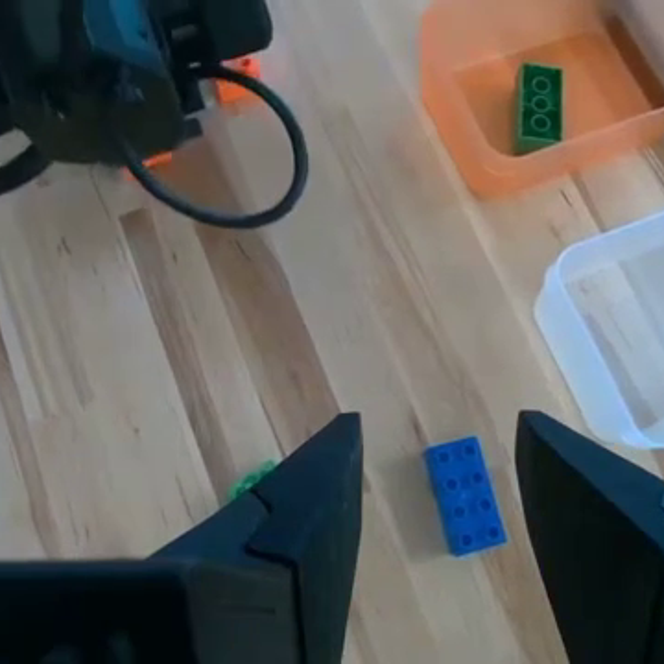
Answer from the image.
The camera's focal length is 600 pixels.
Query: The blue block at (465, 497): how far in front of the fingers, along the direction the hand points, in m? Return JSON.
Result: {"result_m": 0.199}
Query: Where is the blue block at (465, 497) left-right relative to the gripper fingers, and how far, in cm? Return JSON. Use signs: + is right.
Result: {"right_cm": 3.4}
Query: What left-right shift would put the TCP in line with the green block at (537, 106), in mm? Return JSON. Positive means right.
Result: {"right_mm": 98}
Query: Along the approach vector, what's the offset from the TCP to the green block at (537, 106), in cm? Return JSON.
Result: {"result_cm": 37.5}
